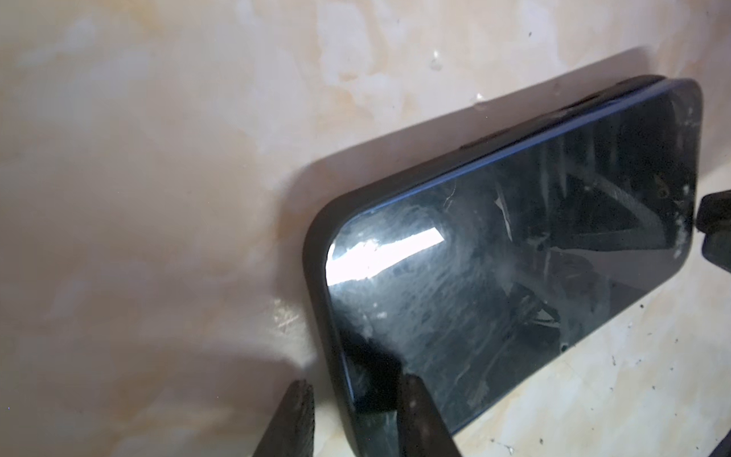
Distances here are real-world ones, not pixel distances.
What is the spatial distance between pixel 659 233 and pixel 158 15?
168 millimetres

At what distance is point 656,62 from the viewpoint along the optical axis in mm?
145

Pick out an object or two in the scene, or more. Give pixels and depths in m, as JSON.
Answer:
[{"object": "matte black phone case", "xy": [313, 268], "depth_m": 0.085}, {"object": "marbled beige table", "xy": [97, 98], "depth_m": 0.064}]

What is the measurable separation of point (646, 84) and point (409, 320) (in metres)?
0.110

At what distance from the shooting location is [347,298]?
0.286ft

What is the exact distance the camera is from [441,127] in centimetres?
10.2

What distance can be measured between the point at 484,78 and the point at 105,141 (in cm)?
9.3

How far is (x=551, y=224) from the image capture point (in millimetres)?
112

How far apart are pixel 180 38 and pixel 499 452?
0.539 ft

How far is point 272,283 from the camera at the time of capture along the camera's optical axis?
0.090 meters

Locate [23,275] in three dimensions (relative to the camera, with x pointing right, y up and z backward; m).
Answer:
(-0.060, -0.007, -0.066)

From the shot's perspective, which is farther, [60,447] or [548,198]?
[548,198]

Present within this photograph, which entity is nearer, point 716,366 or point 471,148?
point 471,148

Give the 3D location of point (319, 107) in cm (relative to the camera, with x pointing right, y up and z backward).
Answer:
(-1.0, 2.6, -8.4)

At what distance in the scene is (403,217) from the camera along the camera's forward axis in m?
0.088

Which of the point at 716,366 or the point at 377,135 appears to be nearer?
the point at 377,135

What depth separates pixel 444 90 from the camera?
10.0 cm

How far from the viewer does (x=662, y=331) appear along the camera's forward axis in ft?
0.663
